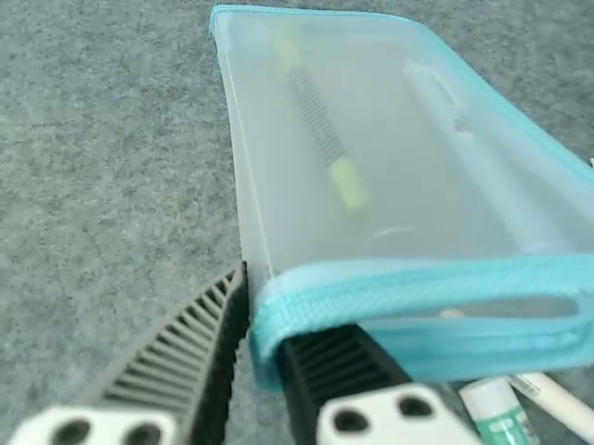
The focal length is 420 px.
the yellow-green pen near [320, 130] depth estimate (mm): 220
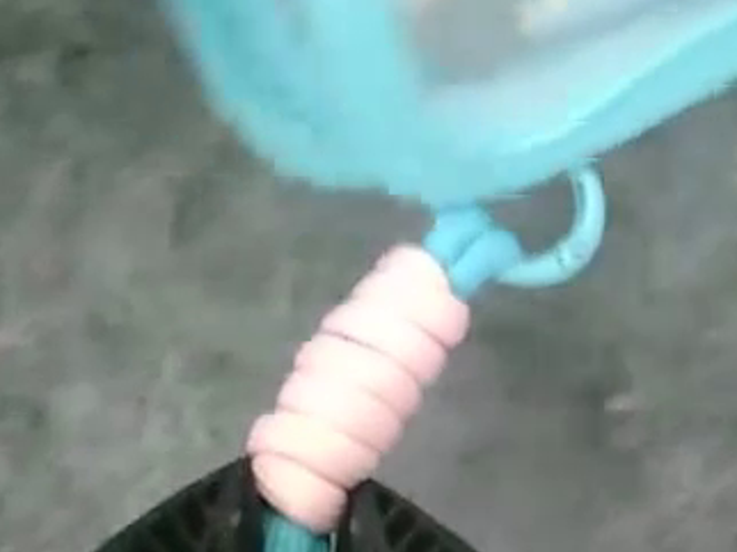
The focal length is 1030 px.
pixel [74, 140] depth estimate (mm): 182
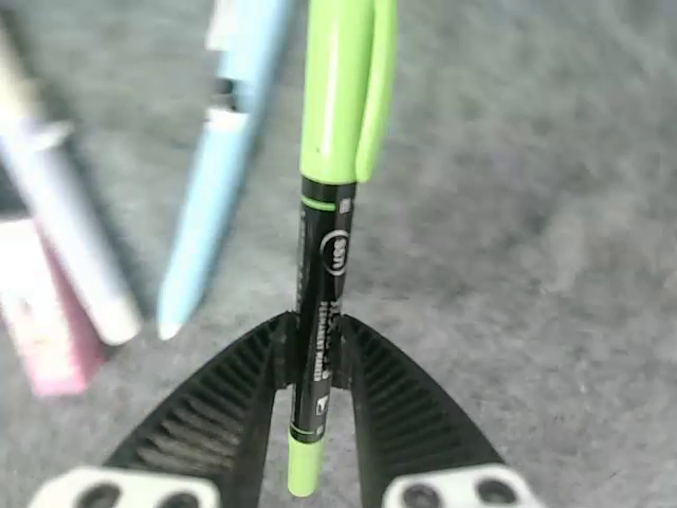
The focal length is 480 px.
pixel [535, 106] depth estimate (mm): 134
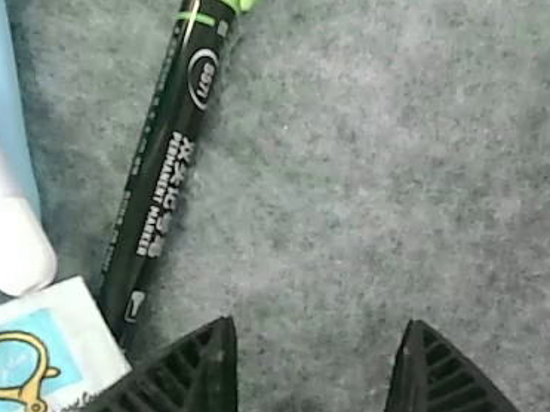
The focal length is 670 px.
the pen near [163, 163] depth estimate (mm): 128
